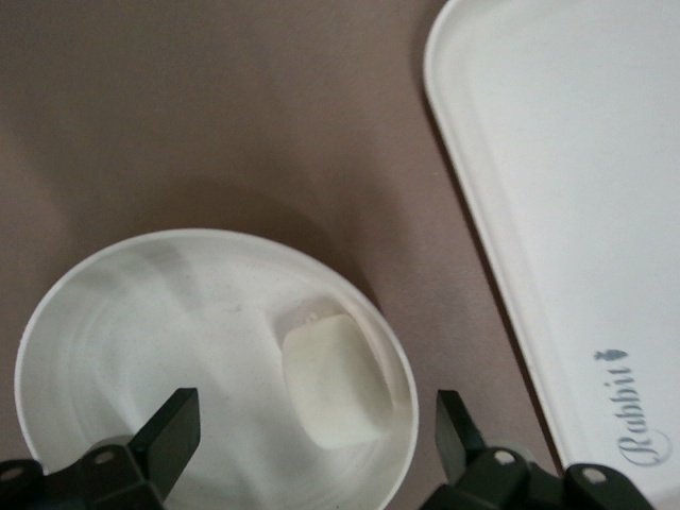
breadth of the small pale bun = 48 millimetres
the small pale bun major axis length = 67 millimetres
the small pale bun z distance from camera = 204 millimetres
